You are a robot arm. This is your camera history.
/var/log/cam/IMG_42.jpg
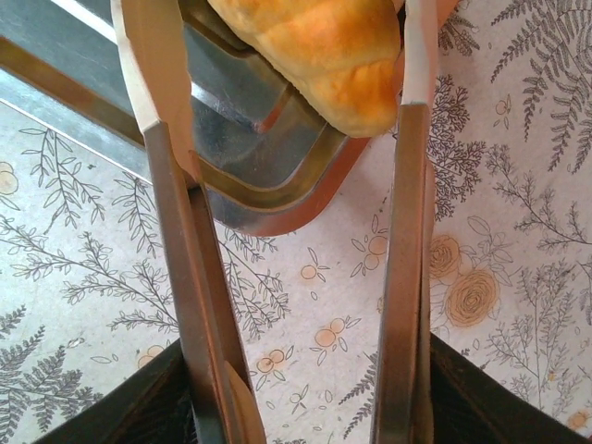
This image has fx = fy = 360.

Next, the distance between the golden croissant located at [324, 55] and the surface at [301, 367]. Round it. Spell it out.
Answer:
sixteen centimetres
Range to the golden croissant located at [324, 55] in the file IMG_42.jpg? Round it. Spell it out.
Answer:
thirteen centimetres
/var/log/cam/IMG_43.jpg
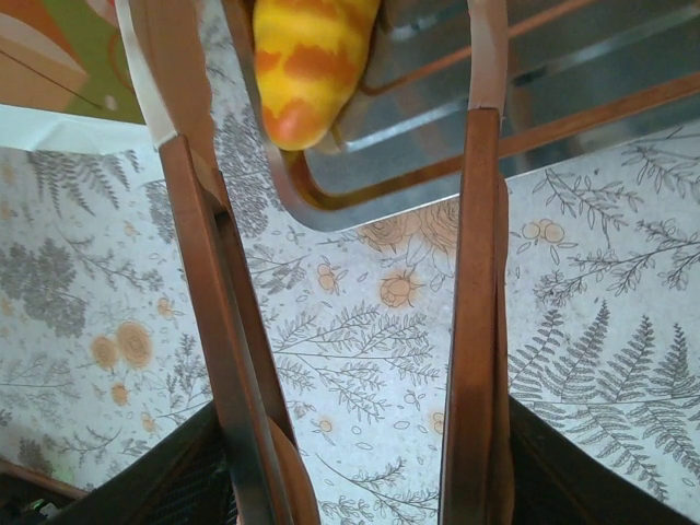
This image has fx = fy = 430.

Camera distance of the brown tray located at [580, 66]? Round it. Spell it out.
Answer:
nineteen centimetres
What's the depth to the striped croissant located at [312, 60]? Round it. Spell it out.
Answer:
twenty centimetres
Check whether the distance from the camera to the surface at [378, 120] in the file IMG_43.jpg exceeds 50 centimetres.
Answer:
nope
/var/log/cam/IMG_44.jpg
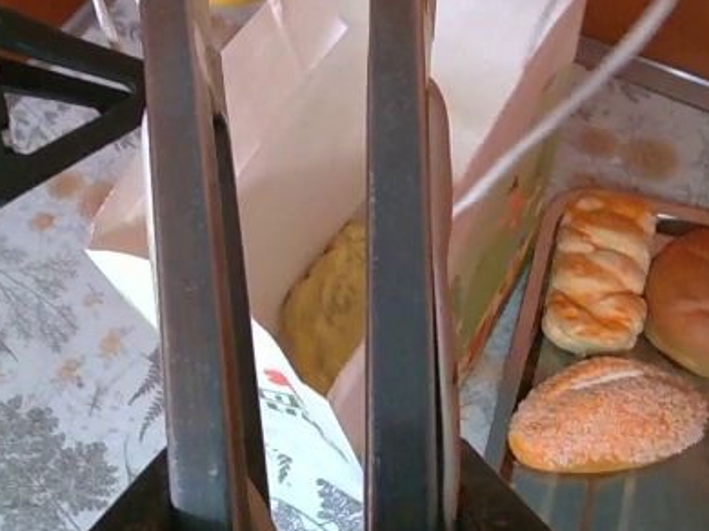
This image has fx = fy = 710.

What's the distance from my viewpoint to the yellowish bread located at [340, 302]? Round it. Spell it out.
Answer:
forty-five centimetres
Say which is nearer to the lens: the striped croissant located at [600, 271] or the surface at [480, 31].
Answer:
the surface at [480, 31]
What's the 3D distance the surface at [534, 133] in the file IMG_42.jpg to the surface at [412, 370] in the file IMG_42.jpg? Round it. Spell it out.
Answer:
twenty centimetres
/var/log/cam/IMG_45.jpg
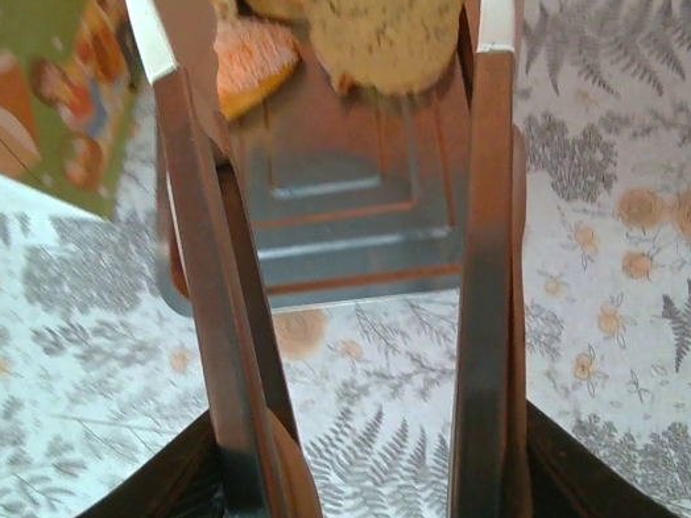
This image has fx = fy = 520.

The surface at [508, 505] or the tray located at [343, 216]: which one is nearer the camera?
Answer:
the surface at [508, 505]
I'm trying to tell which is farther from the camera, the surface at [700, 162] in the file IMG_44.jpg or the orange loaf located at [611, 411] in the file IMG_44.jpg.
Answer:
the surface at [700, 162] in the file IMG_44.jpg
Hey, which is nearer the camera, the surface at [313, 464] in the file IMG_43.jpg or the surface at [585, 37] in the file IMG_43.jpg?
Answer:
the surface at [585, 37] in the file IMG_43.jpg
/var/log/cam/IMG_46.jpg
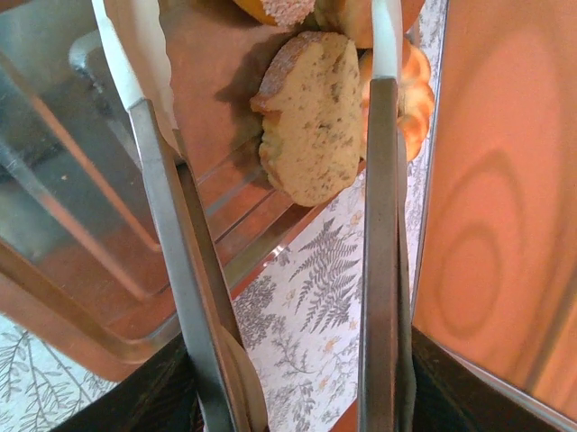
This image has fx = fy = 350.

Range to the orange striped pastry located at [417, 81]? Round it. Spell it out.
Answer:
thirty centimetres
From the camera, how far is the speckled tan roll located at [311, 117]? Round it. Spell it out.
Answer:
twenty-two centimetres
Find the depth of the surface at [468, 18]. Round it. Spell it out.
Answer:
thirty-eight centimetres
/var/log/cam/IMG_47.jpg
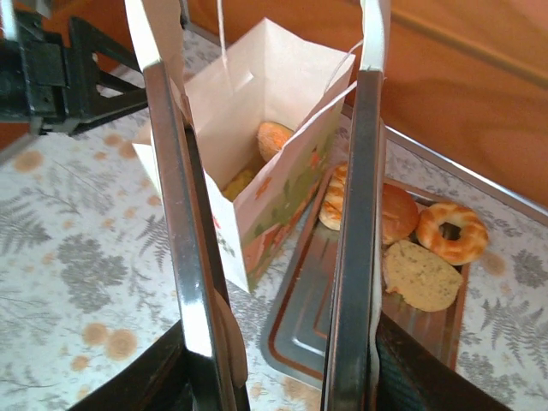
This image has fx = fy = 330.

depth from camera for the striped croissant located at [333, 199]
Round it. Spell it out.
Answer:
fifty-one centimetres
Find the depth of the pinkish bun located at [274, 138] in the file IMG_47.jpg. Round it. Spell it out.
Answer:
forty-seven centimetres
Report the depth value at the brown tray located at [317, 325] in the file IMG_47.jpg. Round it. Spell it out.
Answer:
forty-seven centimetres
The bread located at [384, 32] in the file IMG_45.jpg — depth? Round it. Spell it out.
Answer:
thirty-seven centimetres
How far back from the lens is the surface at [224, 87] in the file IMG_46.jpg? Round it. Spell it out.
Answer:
twenty centimetres
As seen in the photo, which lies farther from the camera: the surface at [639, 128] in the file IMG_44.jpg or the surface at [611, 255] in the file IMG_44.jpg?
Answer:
the surface at [639, 128] in the file IMG_44.jpg
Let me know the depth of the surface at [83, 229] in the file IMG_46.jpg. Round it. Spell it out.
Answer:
seventeen centimetres
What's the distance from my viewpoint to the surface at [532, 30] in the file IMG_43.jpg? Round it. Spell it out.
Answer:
nineteen centimetres
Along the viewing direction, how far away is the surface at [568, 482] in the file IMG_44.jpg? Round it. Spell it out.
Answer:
forty-five centimetres
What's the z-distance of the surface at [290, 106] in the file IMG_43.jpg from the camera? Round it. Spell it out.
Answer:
twenty-one centimetres
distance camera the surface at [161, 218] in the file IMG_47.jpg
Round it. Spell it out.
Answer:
fifty-three centimetres
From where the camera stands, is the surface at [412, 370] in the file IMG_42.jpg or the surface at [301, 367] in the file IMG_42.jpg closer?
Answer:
the surface at [412, 370] in the file IMG_42.jpg
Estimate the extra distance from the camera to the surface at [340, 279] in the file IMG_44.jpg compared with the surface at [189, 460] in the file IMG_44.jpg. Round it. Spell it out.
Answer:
thirty-eight centimetres
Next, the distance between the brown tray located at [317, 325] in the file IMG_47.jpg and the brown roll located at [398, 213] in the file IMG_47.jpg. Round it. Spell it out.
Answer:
twenty-one centimetres
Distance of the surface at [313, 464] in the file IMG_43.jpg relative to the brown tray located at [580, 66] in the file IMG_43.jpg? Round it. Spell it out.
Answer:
twenty-eight centimetres
